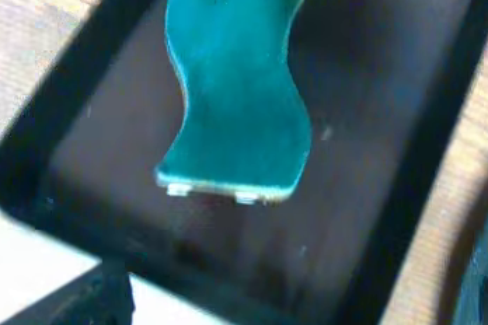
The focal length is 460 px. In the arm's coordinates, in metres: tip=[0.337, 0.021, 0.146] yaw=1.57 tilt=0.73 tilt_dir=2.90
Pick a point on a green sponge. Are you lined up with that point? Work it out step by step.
Green sponge: at (234, 74)
Where the gripper would land if it went straight down: (243, 256)
Error right in the image ≈ -0.011 m
Error up in the image ≈ 0.090 m
Image right, in the arm's axes = (cos(yaw), sin(yaw)) = (cos(1.57), sin(1.57)) = (0.001, 1.000)
Image up, in the arm's axes = (-sin(yaw), cos(yaw)) = (-1.000, 0.001)
Move = error right * image right + error up * image up = -0.011 * (0.001, 1.000) + 0.090 * (-1.000, 0.001) = (-0.090, -0.011) m
New position = tip + move = (0.337, 0.021) + (-0.090, -0.011) = (0.247, 0.010) m
Length of the move = sqrt((-0.090)^2 + (-0.011)^2) = 0.091 m
Lined up (within 0.02 m)? 0.091 >= 0.02, so no
